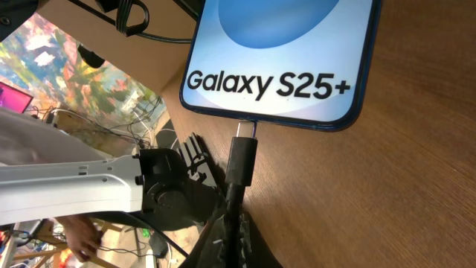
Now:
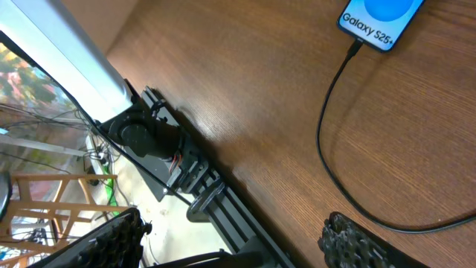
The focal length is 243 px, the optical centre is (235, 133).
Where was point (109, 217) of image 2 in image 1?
[138, 235]
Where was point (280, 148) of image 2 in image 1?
[323, 246]
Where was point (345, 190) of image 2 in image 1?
out of view
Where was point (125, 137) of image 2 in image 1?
[161, 202]
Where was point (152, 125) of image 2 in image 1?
[189, 190]
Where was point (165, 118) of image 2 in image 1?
[204, 175]
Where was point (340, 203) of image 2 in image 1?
out of view
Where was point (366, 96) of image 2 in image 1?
[443, 216]
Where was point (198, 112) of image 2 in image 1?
hidden
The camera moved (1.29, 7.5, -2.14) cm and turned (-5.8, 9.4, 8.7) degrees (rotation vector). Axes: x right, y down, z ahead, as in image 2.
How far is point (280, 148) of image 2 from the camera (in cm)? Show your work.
Match in image 1: (323, 246)
Lens distortion: small
Without the rotation = (323, 246) rotated by (5.8, -9.4, -8.7) degrees = (291, 203)
Shift in y = 203 − 148 = 55 px
Pixels from centre = 203 − 133 = 70 px
Depth = (focal length × move down − pixels from centre × move ahead) ÷ shift = (243 × 7.5 − 70 × (-2.14)) ÷ 55 = (1822.5 − (-149.8)) ÷ 55 = 1972.3 ÷ 55 = 35.9 cm
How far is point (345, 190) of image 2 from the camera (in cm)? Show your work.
Match in image 1: out of view, so can't triangulate
Depth ≈ 28.8 cm
